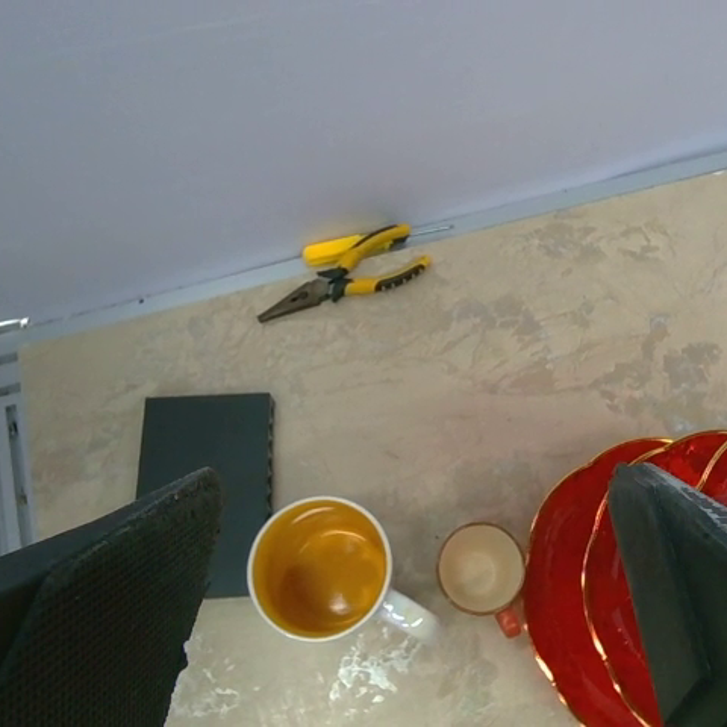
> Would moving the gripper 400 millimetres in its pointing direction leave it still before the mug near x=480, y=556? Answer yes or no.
No.
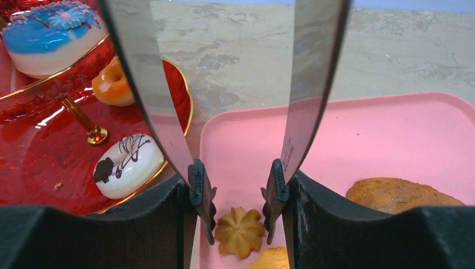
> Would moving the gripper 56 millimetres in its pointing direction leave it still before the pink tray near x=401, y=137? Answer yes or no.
Yes.
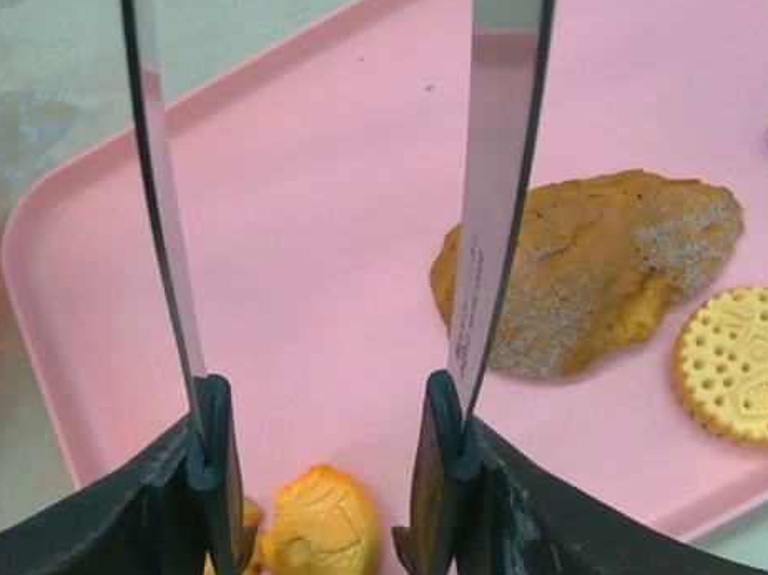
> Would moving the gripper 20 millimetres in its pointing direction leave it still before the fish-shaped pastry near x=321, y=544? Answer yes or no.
No.
